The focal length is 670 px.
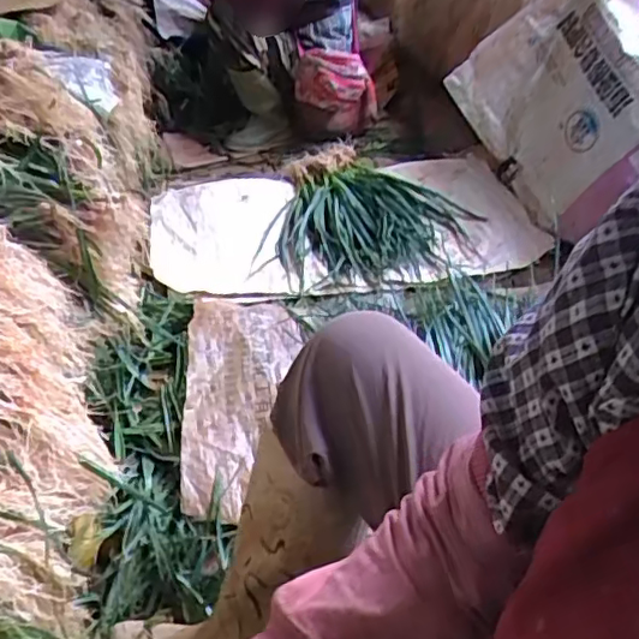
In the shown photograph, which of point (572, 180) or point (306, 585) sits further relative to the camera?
point (572, 180)

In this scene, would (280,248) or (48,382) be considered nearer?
(48,382)

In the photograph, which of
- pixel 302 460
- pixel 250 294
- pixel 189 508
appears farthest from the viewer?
pixel 250 294

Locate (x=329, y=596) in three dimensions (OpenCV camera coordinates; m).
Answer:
(0.006, 0.160, 0.390)

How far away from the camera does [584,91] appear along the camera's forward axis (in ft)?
4.74

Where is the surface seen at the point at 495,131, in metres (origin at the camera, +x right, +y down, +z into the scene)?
(0.422, -0.451, 1.619)

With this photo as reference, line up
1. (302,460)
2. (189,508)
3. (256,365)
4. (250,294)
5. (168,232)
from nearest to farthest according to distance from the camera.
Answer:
1. (302,460)
2. (189,508)
3. (256,365)
4. (250,294)
5. (168,232)

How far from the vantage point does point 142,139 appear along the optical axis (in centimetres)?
160.6

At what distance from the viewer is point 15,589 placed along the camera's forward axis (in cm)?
56.4

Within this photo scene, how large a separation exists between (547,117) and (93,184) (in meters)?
1.05

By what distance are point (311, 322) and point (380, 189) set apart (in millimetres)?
618

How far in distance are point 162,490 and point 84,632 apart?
0.20 m

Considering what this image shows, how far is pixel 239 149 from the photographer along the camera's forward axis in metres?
2.02

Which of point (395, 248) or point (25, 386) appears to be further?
point (395, 248)

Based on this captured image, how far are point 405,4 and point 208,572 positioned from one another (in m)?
2.33

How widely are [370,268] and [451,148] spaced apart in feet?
2.10

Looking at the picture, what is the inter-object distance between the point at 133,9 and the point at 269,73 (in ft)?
1.60

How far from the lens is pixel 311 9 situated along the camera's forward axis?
1.76 m

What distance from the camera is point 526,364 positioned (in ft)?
1.03

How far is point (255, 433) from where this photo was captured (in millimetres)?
964

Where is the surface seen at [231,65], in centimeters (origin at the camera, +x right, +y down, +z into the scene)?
(-23.6, -67.8, 180.1)

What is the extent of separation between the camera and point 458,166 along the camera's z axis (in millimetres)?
1790

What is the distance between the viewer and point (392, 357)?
0.57 meters
